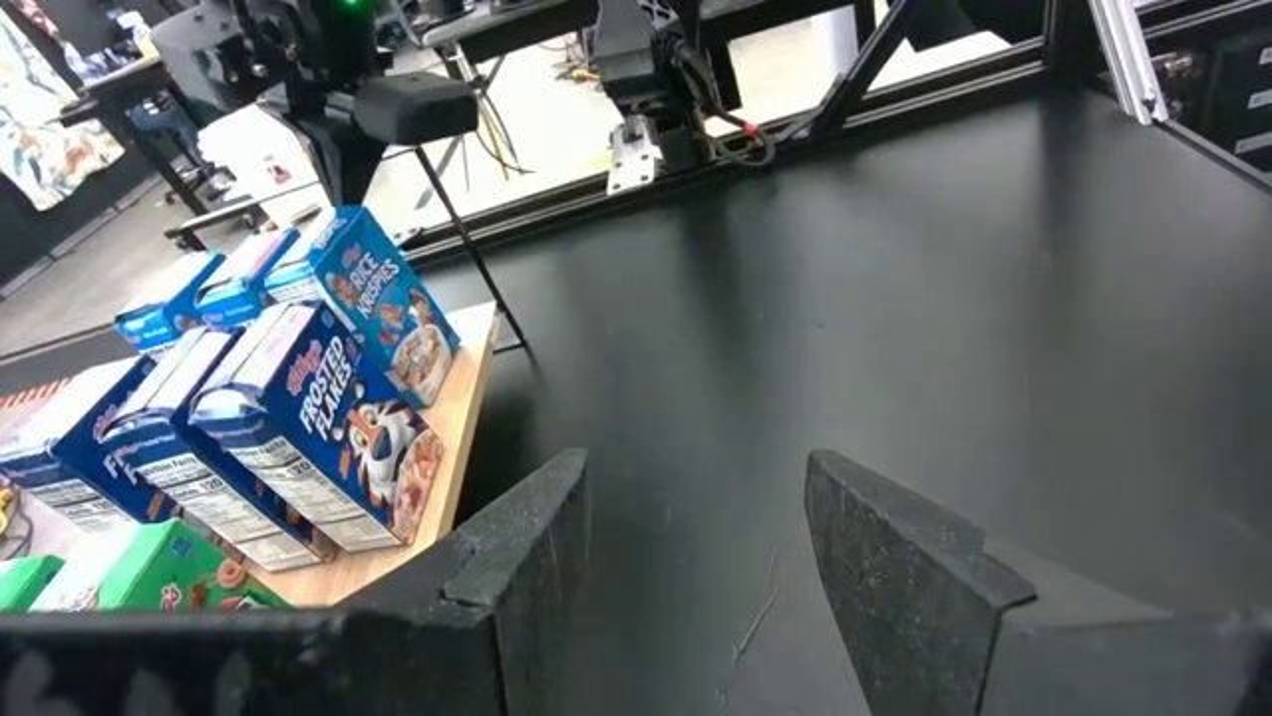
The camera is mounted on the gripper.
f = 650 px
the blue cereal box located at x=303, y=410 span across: 3.1in
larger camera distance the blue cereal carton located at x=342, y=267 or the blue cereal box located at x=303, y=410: the blue cereal carton
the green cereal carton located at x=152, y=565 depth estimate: 8.3in
